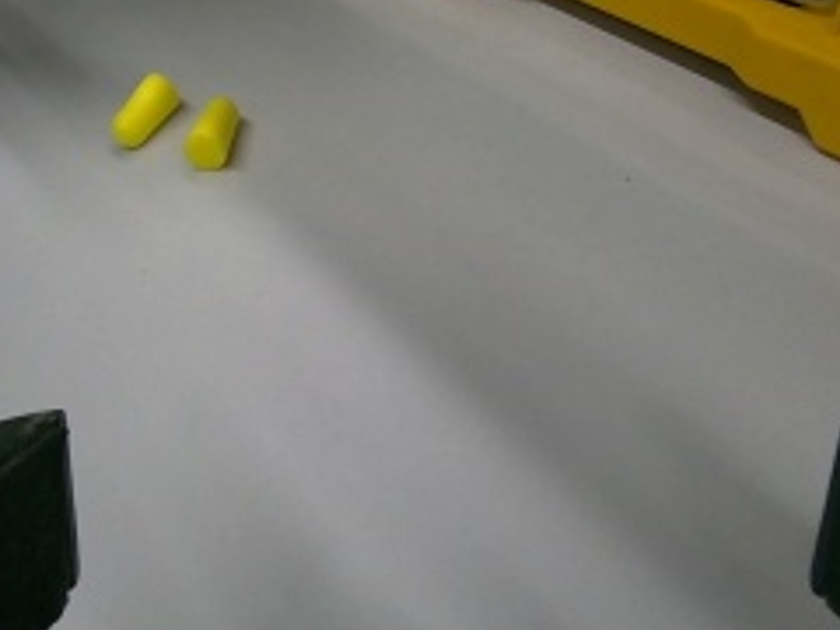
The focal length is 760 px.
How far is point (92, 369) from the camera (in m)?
0.186
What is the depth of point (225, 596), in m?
0.146
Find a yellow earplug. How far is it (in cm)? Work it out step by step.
Position in the image: (152, 103)
Opposite edges: (118, 143), (170, 81)
Size in pixels = √((170 - 118)² + (143 - 81)²) = 81 px
Actual size ≈ 2.6 cm
Distance = focal length · actual size / size in pixels = 760 · 2.6 / 81 = 24.4 cm
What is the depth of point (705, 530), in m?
0.143
